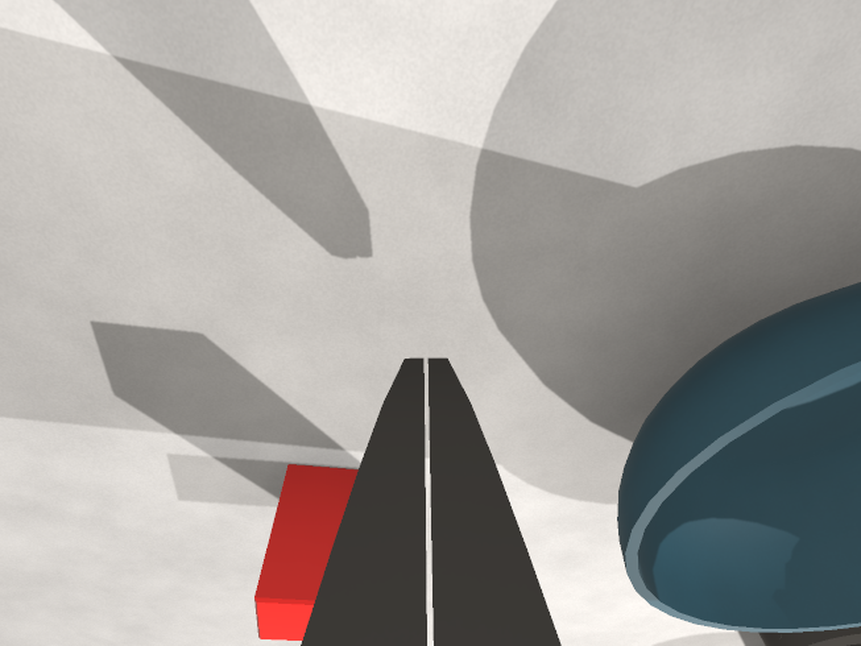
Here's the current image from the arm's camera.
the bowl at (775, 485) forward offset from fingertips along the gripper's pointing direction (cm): 1.3
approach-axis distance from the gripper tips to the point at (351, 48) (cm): 1.7
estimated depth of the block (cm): 13.1
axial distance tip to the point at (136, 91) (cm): 1.6
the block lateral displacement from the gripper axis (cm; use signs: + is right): -3.6
